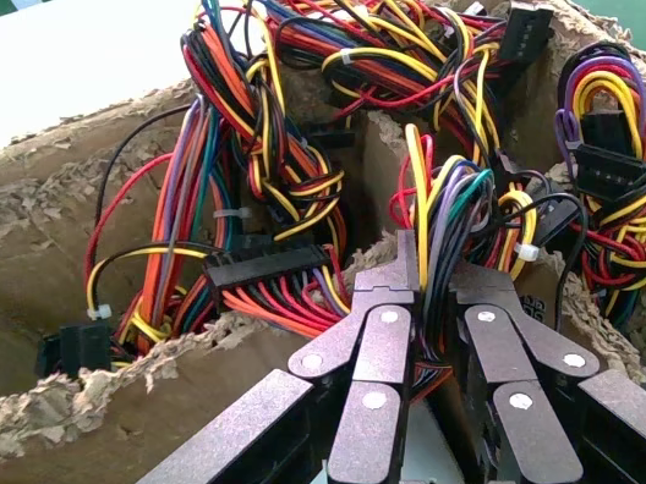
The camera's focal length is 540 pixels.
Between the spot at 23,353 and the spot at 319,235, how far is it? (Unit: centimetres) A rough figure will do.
roughly 15 cm
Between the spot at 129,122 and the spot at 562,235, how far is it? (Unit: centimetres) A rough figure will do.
roughly 17 cm
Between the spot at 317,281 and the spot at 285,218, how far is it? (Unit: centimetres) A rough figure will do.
roughly 4 cm
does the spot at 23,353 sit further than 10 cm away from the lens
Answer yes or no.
yes
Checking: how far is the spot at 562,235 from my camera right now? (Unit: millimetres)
roughly 170 mm
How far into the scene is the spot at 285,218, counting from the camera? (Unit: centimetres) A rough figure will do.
roughly 22 cm
